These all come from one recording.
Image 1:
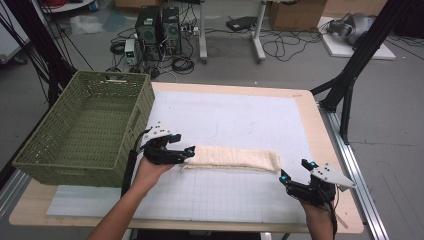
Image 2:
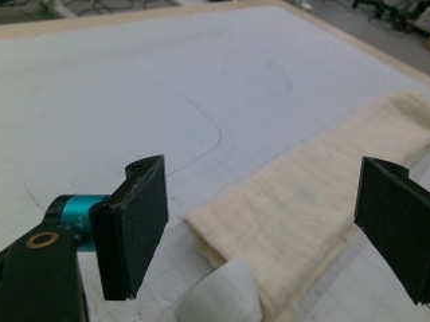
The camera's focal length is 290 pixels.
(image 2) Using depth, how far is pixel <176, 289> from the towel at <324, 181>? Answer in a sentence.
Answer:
The straight-line distance between pixel <176, 289> and the towel at <324, 181> is 12.2cm.
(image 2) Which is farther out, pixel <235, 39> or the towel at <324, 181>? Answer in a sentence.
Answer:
From the camera's viewpoint, the farther of pixel <235, 39> and the towel at <324, 181> is pixel <235, 39>.
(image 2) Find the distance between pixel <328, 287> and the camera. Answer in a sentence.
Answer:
The camera is separated from pixel <328, 287> by 17.0cm.
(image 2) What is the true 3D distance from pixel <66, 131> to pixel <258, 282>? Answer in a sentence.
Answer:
Between pixel <66, 131> and pixel <258, 282>, the distance is 17.6cm.
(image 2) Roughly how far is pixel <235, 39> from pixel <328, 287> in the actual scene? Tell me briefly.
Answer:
Straight-line distance, pixel <235, 39> to pixel <328, 287>: 32.9cm.
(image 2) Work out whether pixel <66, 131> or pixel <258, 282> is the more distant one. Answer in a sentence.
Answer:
Depth comparison of pixel <66, 131> and pixel <258, 282>: the farther is pixel <66, 131>.
